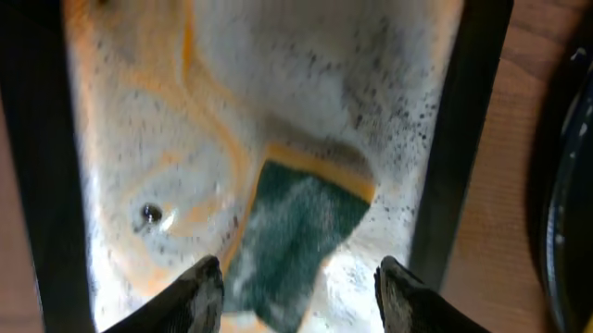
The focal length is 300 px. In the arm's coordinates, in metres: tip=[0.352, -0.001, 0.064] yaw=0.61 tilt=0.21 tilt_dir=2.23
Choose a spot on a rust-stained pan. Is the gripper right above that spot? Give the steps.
Rust-stained pan: pixel (185, 110)
Going straight down, the gripper lands at: (297, 215)
Offset right in the image ≈ -0.054 m
Offset up in the image ≈ 0.046 m
Image right, in the arm's axes = (cos(yaw), sin(yaw)) = (cos(0.61), sin(0.61)) = (0.820, 0.573)
Image up, in the arm's axes = (-sin(yaw), cos(yaw)) = (-0.573, 0.820)
Move = offset right × image right + offset up × image up = -0.054 × (0.820, 0.573) + 0.046 × (-0.573, 0.820) = (-0.071, 0.007) m
New position = tip + move = (0.352, -0.001) + (-0.071, 0.007) = (0.281, 0.006) m
Distance to move = √((-0.071)² + 0.007²) = 0.071 m
Lined up (within 0.02 m)? 0.071 ≥ 0.02, so no
